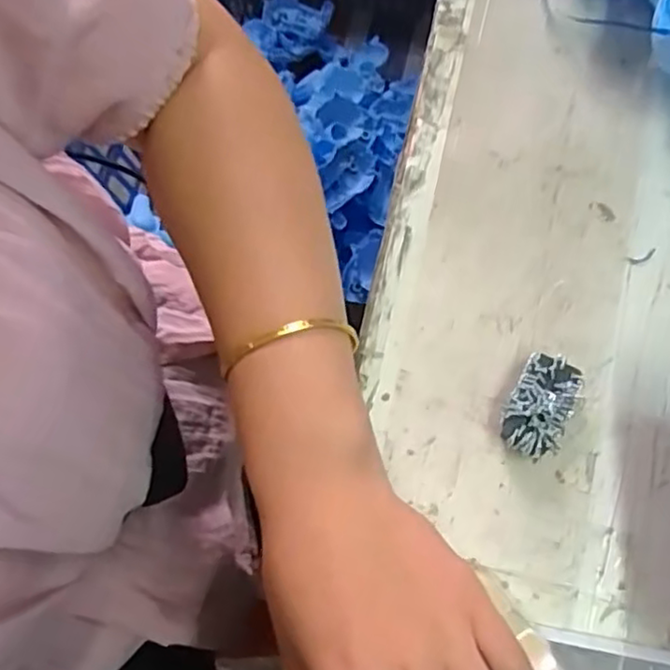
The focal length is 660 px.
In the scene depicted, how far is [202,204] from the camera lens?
0.926ft

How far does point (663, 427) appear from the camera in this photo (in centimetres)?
32.7

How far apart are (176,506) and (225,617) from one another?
85mm

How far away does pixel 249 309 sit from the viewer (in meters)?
0.284

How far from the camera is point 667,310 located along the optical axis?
0.349 meters

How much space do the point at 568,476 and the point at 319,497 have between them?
0.485 feet

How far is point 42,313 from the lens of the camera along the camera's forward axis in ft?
0.729

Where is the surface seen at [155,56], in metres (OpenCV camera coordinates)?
(-0.068, -0.110, 0.283)

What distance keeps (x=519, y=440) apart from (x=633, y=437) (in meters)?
0.064

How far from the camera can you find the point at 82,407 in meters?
0.249

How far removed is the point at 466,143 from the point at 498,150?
0.020 meters

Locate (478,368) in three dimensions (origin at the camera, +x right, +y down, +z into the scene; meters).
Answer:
(0.082, 0.019, 0.353)

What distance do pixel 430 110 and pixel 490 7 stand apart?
9.2cm

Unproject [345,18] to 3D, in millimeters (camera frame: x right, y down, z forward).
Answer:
(36, -627, 1364)

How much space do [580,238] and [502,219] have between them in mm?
47

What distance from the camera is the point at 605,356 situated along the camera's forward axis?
13.48 inches

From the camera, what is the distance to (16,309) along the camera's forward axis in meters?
0.212

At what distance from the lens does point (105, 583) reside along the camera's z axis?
37.7cm
